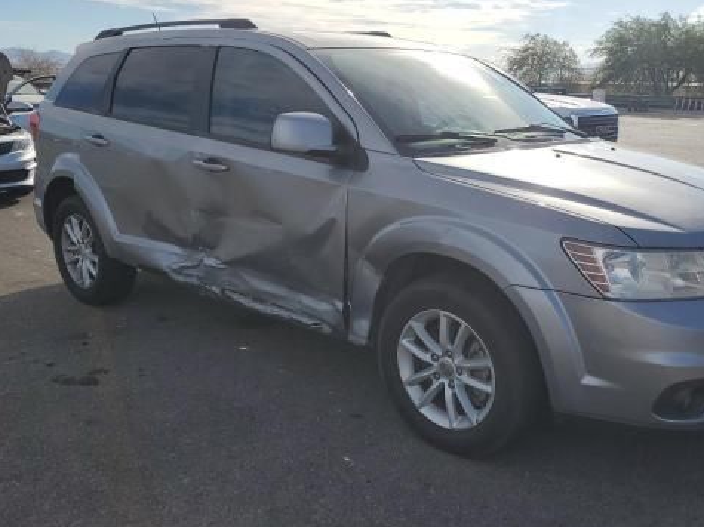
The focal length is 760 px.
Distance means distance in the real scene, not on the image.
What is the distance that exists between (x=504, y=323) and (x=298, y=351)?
6.08 ft

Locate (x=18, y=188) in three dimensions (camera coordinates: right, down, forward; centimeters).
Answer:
(-419, -95, 981)

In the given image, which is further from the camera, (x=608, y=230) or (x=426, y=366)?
(x=426, y=366)

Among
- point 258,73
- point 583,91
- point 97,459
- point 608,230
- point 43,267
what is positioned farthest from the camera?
point 583,91

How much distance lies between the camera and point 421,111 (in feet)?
12.3

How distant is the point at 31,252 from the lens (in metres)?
7.29

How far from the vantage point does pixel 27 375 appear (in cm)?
430

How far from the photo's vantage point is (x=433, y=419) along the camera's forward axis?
3350 mm

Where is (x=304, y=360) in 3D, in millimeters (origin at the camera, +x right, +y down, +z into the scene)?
(-274, 567, 4442)

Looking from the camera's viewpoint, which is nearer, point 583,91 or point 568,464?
point 568,464

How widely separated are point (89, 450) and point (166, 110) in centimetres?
208

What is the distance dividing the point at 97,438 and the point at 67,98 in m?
2.86

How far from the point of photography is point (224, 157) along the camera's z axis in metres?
4.09

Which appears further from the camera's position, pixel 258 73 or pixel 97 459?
pixel 258 73

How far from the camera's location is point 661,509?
2893 millimetres

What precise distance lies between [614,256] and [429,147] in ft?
3.62

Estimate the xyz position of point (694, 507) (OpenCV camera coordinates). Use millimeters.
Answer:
(1349, 962, 2906)

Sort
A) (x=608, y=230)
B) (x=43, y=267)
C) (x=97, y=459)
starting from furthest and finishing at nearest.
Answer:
(x=43, y=267) > (x=97, y=459) > (x=608, y=230)

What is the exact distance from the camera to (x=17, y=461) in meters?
3.37

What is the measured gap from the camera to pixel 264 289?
158 inches

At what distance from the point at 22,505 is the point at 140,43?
9.95 feet

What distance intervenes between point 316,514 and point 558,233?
4.65 ft

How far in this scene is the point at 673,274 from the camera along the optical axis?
9.01 ft
